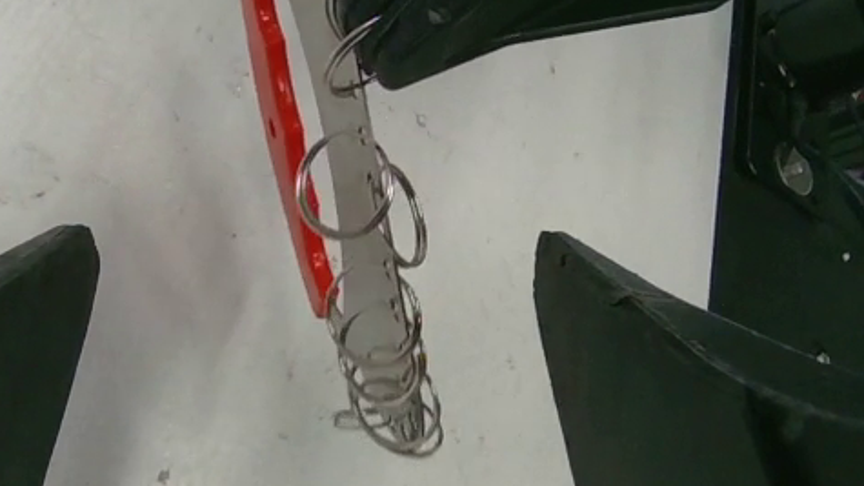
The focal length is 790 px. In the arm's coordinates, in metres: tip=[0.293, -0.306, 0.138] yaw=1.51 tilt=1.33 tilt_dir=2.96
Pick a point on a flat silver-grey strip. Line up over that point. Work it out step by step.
Flat silver-grey strip: at (351, 137)
Going straight down, the gripper lands at: (141, 347)
Gap right in the picture ≈ 0.005 m
Gap up in the picture ≈ 0.021 m
Picture right, in the arm's axes = (cos(yaw), sin(yaw)) = (cos(1.51), sin(1.51)) = (0.061, 0.998)
Picture up, in the arm's axes = (-sin(yaw), cos(yaw)) = (-0.998, 0.061)
Move = gap right × picture right + gap up × picture up = 0.005 × (0.061, 0.998) + 0.021 × (-0.998, 0.061) = (-0.021, 0.006) m
Goal = tip + move = (0.293, -0.306) + (-0.021, 0.006) = (0.272, -0.300) m
Distance to move = √((-0.021)² + 0.006²) = 0.022 m
Lined up to begin with (within 0.02 m)? 0.022 ≥ 0.02, so no
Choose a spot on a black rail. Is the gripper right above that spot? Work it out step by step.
Black rail: at (773, 128)
Going straight down, the gripper lands at: (141, 347)
Gap right in the picture ≈ 0.341 m
Gap up in the picture ≈ 0.154 m
Picture right, in the arm's axes = (cos(yaw), sin(yaw)) = (cos(1.51), sin(1.51)) = (0.061, 0.998)
Picture up, in the arm's axes = (-sin(yaw), cos(yaw)) = (-0.998, 0.061)
Move = gap right × picture right + gap up × picture up = 0.341 × (0.061, 0.998) + 0.154 × (-0.998, 0.061) = (-0.133, 0.350) m
Goal = tip + move = (0.293, -0.306) + (-0.133, 0.350) = (0.160, 0.044) m
Distance to move = √((-0.133)² + 0.350²) = 0.374 m
Lined up (within 0.02 m)? 0.374 ≥ 0.02, so no
